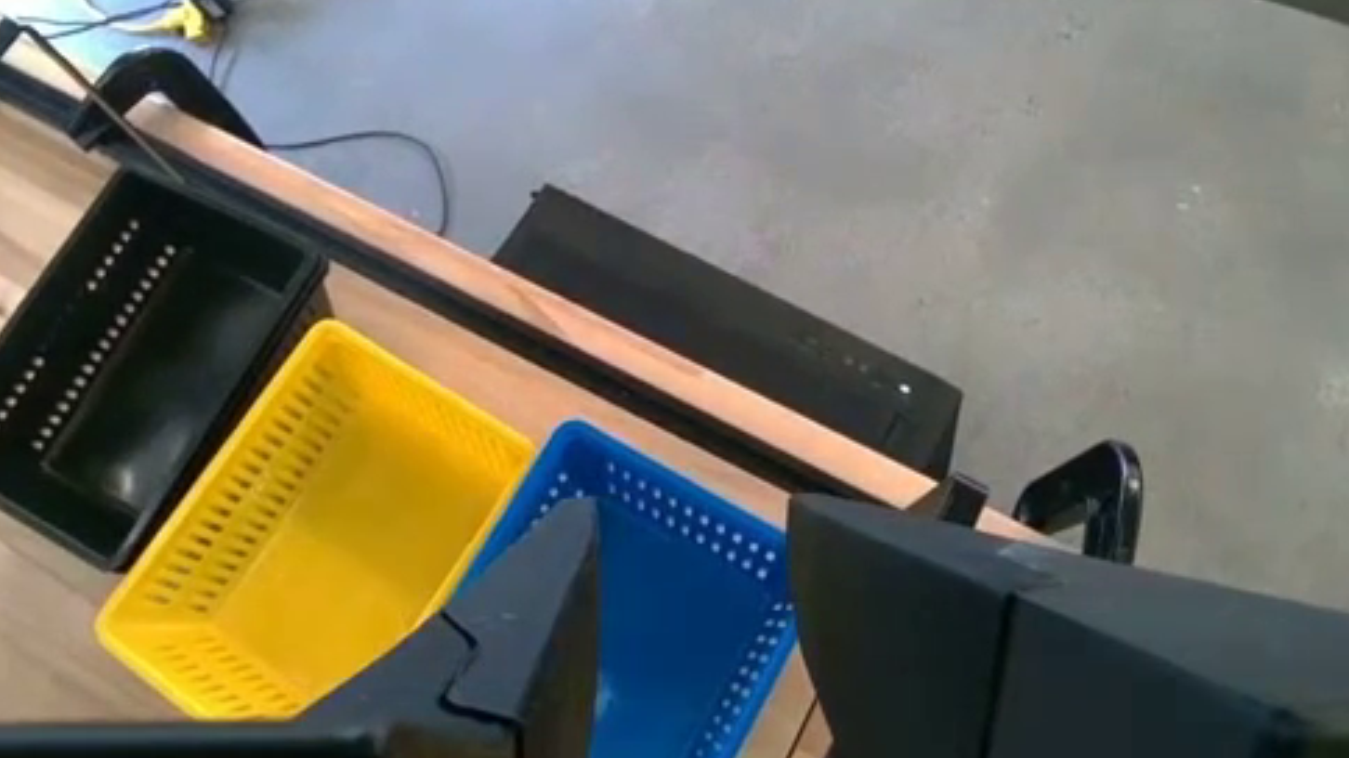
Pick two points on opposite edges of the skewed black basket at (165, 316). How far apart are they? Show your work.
Physical size ≈ 16.1 cm
Edges: (22, 519), (239, 218)
Size in pixels = √((239 − 22)² + (519 − 218)²) = 371 px
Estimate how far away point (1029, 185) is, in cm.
150.3
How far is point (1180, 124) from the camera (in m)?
1.52
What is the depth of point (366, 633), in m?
0.41
